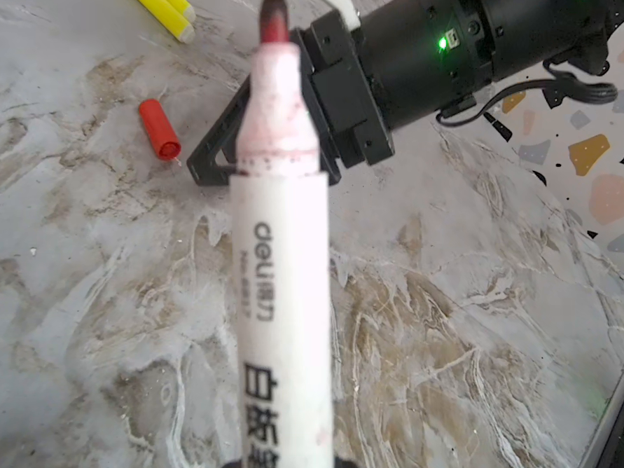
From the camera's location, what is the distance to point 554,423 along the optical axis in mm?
362

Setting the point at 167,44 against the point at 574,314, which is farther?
the point at 574,314

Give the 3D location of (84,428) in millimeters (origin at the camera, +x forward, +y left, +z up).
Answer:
(198, 96, -76)

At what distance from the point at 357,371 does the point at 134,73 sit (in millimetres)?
247

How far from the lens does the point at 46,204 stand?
244 mm

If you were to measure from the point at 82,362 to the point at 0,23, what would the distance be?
8.74 inches

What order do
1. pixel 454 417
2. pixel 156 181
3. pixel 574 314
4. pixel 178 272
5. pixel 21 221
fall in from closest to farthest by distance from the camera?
pixel 21 221
pixel 178 272
pixel 156 181
pixel 454 417
pixel 574 314

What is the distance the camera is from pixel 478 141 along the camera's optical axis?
59.1 centimetres

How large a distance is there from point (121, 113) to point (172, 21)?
0.114 metres

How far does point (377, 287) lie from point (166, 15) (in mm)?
264

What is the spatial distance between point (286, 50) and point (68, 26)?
332mm

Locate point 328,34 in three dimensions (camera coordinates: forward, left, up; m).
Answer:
(0.202, -0.006, 0.080)

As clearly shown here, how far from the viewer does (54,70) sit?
11.72 inches

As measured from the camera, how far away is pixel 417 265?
1.251 feet

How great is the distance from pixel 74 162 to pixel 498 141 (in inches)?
20.82

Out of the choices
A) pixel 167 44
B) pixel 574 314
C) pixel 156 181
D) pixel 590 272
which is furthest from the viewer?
pixel 590 272

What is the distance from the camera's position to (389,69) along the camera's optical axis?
0.222m

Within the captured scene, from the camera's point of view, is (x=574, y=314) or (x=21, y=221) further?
(x=574, y=314)

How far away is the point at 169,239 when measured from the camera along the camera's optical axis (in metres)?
0.271

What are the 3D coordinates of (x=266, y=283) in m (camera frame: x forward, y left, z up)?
(0.064, 0.006, -0.006)

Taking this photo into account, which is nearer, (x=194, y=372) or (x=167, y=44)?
(x=194, y=372)

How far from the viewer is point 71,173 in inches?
10.30

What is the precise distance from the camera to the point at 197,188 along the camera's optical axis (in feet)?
1.000
